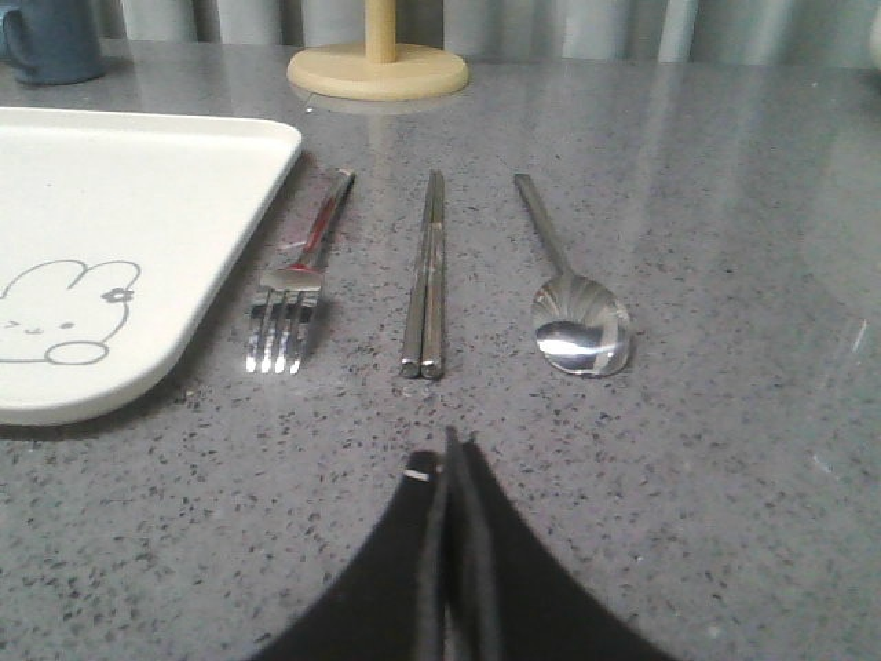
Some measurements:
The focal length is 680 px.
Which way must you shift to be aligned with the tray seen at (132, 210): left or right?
Left.
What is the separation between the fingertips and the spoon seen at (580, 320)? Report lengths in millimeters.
153mm.
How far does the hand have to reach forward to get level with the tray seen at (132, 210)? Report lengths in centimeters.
22.9cm.
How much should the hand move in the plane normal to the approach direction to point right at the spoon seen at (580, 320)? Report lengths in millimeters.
51mm to the right; 21mm down.
